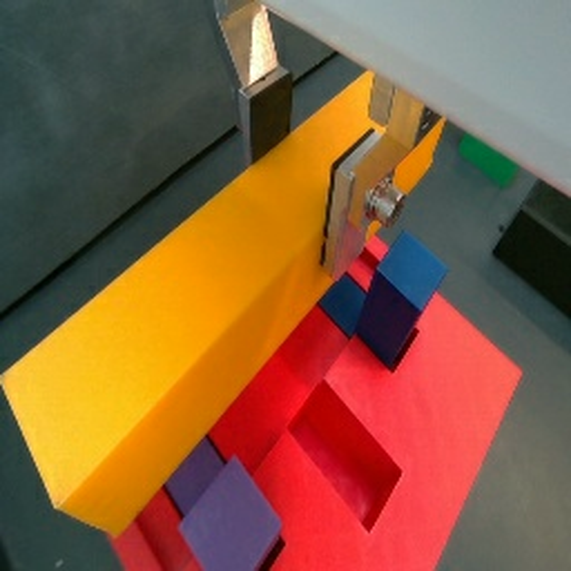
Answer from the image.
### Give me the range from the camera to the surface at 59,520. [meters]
0.231 m

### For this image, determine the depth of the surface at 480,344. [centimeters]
23.8 cm

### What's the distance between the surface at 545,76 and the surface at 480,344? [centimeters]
22.7 cm

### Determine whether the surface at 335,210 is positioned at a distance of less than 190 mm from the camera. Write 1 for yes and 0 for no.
1

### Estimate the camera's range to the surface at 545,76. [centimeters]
4.3 cm

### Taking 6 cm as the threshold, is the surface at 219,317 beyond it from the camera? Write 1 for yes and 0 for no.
1

